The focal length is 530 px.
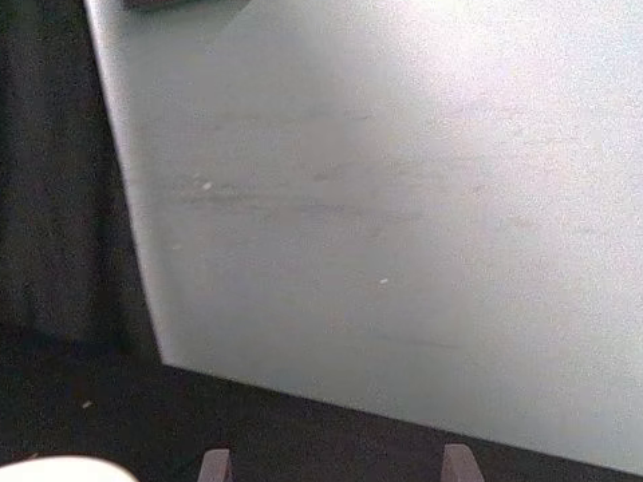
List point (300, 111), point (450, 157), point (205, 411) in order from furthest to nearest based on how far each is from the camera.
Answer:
point (300, 111), point (450, 157), point (205, 411)

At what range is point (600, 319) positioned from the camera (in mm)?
661

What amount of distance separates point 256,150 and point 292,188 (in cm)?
8.7

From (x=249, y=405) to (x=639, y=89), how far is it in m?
0.537

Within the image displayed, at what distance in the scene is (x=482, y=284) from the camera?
0.720 meters

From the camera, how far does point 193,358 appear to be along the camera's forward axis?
1015mm

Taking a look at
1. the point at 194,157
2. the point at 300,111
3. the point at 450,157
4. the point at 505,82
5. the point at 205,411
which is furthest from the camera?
the point at 194,157

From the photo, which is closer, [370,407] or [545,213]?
[545,213]

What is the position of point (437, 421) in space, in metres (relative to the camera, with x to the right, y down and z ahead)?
(0.176, 0.275, 0.797)

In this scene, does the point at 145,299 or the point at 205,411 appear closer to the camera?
the point at 205,411

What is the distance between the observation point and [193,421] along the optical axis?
0.484 metres

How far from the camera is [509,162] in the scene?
0.673 m

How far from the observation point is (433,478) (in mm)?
399

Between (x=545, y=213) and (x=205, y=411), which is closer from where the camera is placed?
(x=205, y=411)

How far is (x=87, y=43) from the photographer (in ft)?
2.877

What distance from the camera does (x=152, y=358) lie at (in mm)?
925

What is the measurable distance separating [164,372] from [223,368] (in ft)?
1.349

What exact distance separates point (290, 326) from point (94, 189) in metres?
0.414

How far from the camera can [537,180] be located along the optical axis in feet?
2.173

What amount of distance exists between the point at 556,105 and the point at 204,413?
20.70 inches

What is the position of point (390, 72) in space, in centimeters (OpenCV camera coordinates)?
(9.1, -22.4, 72.1)

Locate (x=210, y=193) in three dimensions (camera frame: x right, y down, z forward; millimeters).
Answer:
(-190, -81, 906)

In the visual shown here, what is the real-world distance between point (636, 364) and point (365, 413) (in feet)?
1.268
